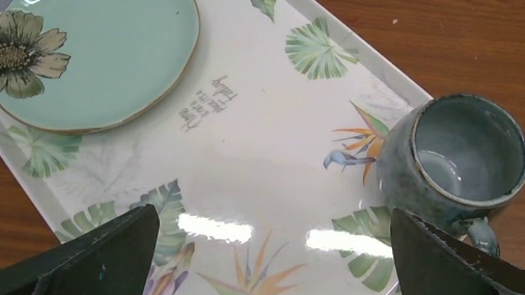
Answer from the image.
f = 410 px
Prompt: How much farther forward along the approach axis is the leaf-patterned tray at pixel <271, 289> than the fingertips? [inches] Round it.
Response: 2

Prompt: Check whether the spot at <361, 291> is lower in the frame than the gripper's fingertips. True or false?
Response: true

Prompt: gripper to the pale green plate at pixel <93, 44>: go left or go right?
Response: left

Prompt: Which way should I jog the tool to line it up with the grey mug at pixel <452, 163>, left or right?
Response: right

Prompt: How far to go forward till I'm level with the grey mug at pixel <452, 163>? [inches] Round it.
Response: 5

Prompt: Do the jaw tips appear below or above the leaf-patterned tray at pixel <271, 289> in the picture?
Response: above

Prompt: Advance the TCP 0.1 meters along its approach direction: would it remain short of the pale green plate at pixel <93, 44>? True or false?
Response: true

